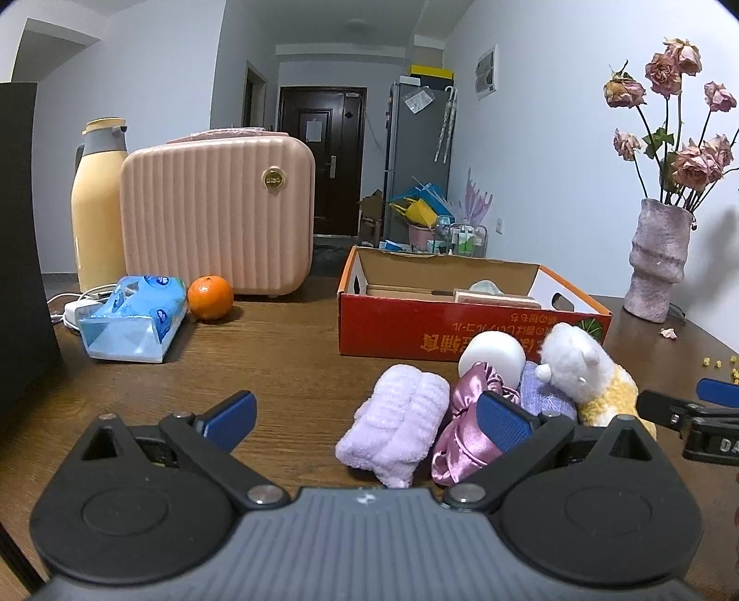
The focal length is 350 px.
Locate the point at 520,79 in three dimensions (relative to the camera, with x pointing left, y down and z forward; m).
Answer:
(-0.810, -1.212, 1.402)

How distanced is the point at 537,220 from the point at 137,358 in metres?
1.563

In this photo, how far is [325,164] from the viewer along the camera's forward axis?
437.3 centimetres

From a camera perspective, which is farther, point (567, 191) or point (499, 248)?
point (499, 248)

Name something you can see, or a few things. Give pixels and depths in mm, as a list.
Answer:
- purple cloth [545,398]: 243 mm
- pink ribbed case [217,217]: 433 mm
- red cardboard box [416,333]: 351 mm
- yellow flask [97,204]: 413 mm
- rolled lilac towel [397,430]: 211 mm
- shiny pink scrunchie [467,416]: 207 mm

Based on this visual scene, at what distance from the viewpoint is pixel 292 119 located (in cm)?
408.4

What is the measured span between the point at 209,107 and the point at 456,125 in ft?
6.632

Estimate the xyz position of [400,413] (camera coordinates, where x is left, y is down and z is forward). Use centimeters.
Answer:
(-2.1, 6.9, 22.0)

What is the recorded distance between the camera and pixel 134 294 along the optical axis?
12.97 inches

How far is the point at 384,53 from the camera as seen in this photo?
354.3 centimetres

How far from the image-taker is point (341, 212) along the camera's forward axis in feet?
15.242

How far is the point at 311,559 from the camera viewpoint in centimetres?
4.3

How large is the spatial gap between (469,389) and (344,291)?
166 millimetres

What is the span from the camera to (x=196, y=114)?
2.120 m

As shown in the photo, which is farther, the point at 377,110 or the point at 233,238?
the point at 377,110

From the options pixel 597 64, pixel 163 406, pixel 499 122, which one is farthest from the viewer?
pixel 499 122

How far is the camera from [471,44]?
204.0 centimetres

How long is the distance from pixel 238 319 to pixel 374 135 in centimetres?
447.0
